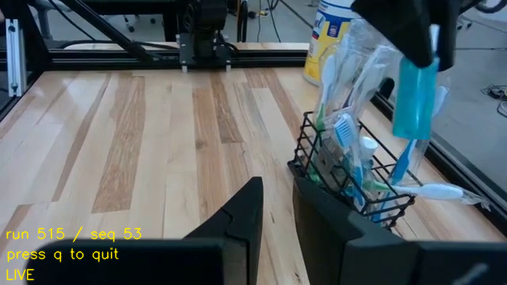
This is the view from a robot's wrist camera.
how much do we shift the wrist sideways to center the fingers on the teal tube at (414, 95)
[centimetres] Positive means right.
11.7
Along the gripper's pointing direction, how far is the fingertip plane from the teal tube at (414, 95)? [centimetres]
10.8
